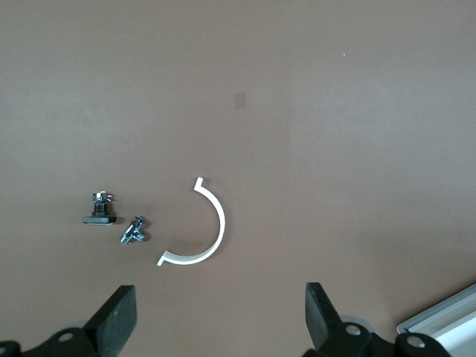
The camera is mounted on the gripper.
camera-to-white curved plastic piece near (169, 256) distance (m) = 0.574
